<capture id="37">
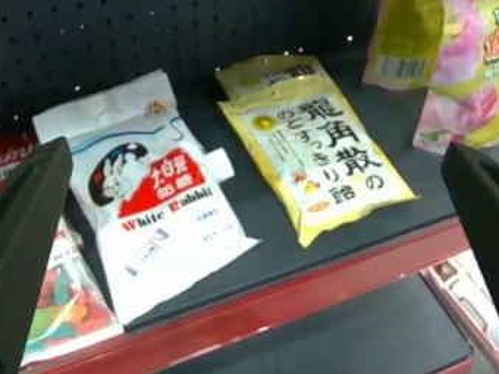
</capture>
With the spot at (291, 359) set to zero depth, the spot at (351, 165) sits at -29.3 cm.
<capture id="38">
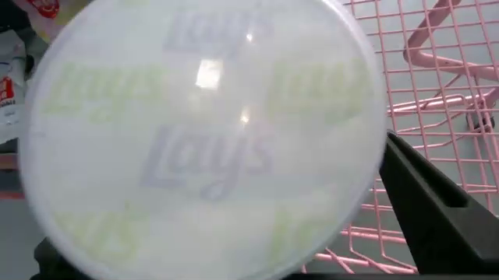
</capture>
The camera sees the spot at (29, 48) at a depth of 51.2 cm.
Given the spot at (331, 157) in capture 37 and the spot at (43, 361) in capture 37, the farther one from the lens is the spot at (331, 157) in capture 37.
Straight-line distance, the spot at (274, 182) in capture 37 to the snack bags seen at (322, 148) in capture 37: 6.2 cm.
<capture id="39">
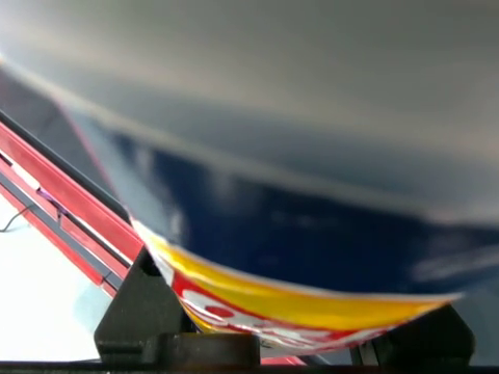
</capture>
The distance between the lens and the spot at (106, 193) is 31.0 cm.
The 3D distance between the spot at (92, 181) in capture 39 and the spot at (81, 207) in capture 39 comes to 3.0 cm.
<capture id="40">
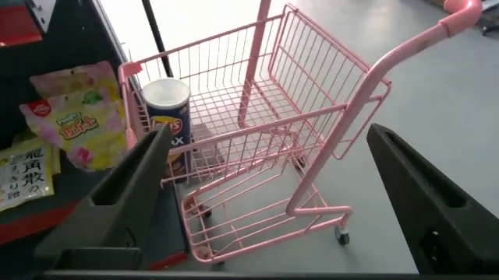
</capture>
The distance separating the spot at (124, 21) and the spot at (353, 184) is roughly 212.5 cm.
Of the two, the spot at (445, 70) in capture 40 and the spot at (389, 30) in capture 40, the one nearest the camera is the spot at (445, 70) in capture 40.
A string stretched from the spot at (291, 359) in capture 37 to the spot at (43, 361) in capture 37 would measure 49.4 cm.
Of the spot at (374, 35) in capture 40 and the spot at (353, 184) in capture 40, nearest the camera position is the spot at (353, 184) in capture 40.
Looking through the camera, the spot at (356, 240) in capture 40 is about 109.0 cm away.
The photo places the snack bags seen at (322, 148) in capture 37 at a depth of 48.9 cm.
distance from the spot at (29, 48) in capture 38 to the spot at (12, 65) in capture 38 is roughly 4.6 cm
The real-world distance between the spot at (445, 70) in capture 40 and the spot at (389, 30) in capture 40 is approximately 65.6 cm.
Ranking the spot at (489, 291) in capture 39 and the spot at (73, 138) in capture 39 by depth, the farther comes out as the spot at (73, 138) in capture 39.
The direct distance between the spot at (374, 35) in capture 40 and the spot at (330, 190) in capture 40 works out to 166.8 cm.
